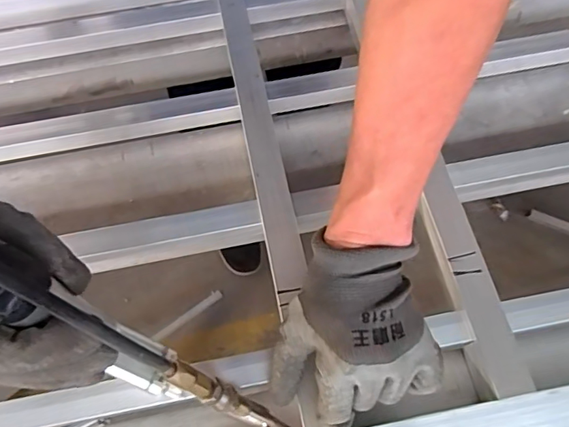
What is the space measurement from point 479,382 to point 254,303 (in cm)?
79.9

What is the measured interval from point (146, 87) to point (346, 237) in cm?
38.5

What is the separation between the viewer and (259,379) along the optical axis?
421 millimetres

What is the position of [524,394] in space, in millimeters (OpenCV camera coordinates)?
(182, 137, 384)

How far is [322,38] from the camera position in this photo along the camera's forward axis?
607 mm

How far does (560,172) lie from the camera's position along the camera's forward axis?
1.608 ft

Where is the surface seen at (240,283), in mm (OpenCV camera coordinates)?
(-109, 167, 1186)

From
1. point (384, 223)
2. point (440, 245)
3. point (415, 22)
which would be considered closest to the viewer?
point (415, 22)

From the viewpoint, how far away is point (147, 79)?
60.9cm

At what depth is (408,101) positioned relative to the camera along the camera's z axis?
310 mm

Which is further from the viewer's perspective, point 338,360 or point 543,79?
point 543,79

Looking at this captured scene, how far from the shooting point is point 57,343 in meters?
0.27

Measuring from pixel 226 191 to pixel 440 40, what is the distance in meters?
0.27

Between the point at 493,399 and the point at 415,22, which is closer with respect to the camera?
the point at 415,22

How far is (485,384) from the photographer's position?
15.92 inches

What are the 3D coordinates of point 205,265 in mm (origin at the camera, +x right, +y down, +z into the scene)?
(-192, 124, 1179)

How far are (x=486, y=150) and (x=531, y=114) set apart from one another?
0.08 meters

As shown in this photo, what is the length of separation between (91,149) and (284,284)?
0.27 meters

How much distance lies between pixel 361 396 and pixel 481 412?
0.360ft

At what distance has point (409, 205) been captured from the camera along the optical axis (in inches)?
13.74

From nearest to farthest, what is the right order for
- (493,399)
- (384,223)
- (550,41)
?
(384,223) → (493,399) → (550,41)

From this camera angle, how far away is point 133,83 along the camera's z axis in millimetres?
609

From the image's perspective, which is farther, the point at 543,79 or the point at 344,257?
the point at 543,79
